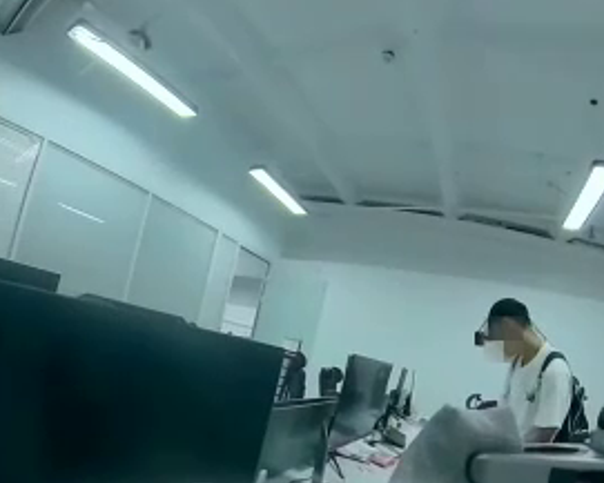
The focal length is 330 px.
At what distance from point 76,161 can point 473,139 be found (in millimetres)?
3800

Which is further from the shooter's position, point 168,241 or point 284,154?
point 284,154

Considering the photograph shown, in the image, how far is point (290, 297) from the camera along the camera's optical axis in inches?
204.24

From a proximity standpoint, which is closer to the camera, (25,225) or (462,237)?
(25,225)

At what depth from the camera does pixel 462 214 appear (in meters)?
4.995

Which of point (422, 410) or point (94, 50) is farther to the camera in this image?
point (422, 410)

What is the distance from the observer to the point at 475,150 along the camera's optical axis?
3761mm

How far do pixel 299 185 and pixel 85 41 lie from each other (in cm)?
392.6

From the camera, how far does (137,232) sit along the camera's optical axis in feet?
10.178

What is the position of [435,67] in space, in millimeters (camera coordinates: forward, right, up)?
(2740, 1096, 1378)

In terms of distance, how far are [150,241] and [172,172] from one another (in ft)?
2.692

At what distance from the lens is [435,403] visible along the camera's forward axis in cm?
413.7

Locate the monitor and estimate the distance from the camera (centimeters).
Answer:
(12, 410), 17.1 centimeters

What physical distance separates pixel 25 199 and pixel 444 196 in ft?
15.252

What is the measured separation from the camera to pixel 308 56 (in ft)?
9.980

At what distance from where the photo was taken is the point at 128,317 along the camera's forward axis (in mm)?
275

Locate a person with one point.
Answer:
[520,386]

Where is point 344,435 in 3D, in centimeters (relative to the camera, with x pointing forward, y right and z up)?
(116.3, 19.5, -70.5)

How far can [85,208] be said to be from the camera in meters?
2.587
